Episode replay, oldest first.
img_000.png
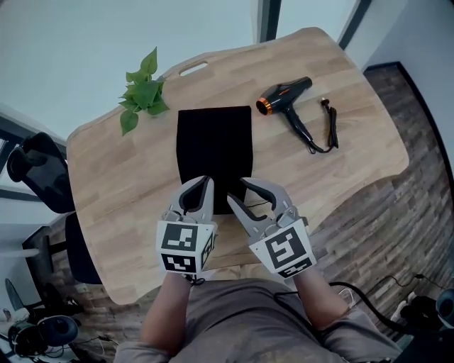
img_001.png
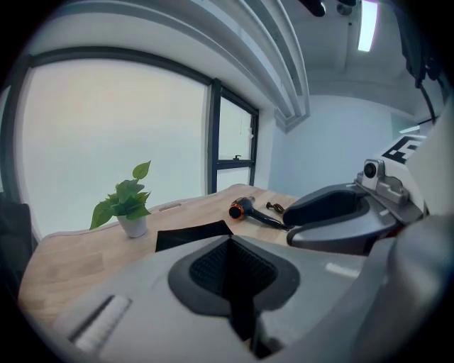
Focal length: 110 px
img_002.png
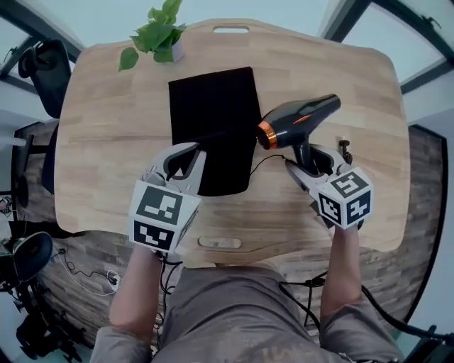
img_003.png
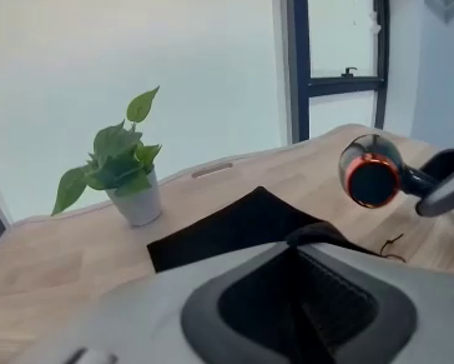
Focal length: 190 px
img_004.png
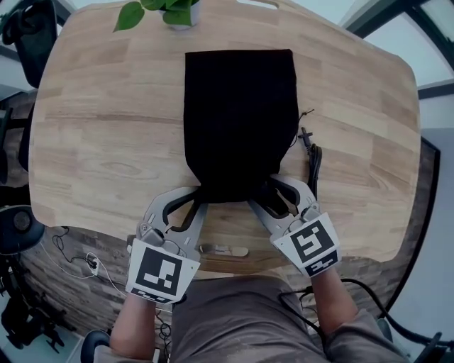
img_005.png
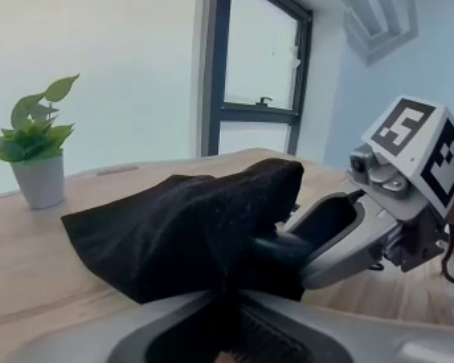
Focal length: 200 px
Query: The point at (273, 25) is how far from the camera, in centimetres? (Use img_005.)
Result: I'd say 113.1 cm.
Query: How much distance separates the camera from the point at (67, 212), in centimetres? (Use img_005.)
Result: 29.7 cm or so.
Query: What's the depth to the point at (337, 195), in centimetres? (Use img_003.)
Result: About 34.1 cm from the camera.
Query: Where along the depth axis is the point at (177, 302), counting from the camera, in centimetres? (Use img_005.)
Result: I'd say 8.5 cm.
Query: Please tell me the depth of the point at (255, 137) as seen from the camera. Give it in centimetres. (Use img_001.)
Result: About 157.2 cm.
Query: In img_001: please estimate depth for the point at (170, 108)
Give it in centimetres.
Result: About 67.9 cm from the camera.
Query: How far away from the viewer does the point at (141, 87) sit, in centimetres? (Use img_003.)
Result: 70.6 cm, roughly.
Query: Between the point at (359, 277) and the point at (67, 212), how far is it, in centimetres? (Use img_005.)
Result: My estimate is 47.4 cm.
